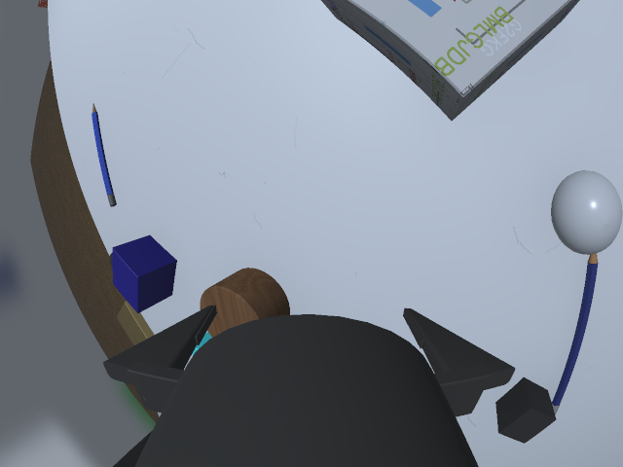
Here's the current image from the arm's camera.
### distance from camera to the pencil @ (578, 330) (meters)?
0.106

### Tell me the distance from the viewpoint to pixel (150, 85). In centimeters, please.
20.2

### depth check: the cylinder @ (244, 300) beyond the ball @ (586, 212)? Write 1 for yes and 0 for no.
1

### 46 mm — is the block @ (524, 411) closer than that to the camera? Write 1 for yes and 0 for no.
0

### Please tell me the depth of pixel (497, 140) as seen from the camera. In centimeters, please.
11.4

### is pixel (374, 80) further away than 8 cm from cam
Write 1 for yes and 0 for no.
1

